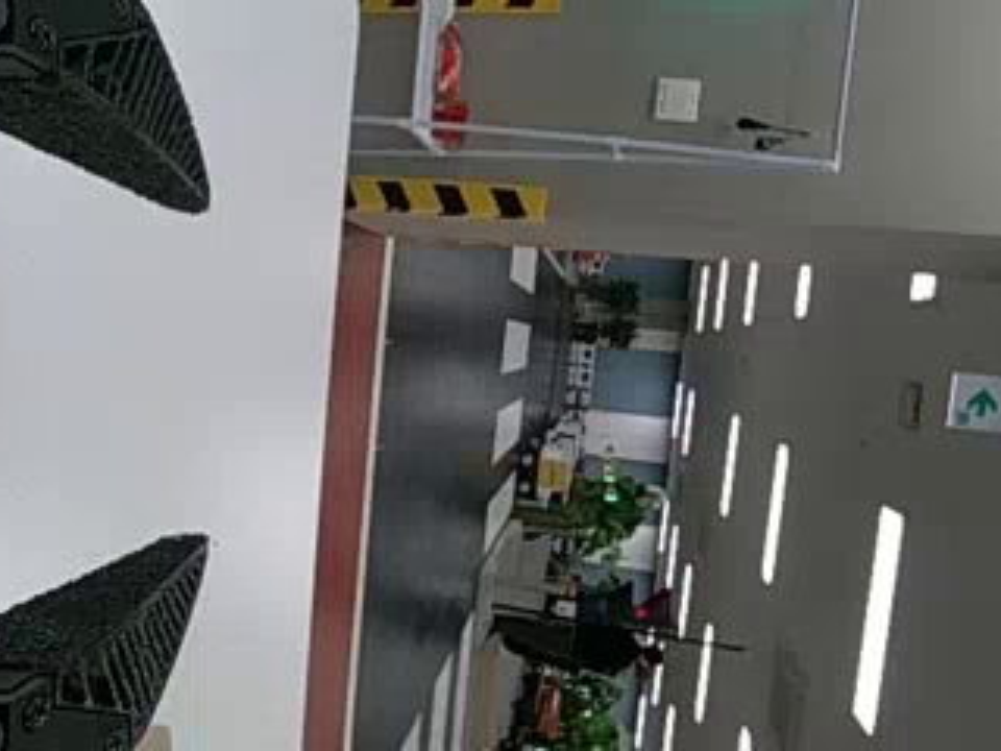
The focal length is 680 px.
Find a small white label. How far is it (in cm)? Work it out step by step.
Location: (980, 408)
Edge pixels: (982, 377), (982, 430)
Span in the image = 430 − 377 = 53 px
True span ≈ 21.4 cm
Depth = focal length × true span ÷ span in the image = 680 × 21.4 ÷ 53 = 274.6 cm
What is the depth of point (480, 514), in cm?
656.4
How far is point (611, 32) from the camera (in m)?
2.039
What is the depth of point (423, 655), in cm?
476.7
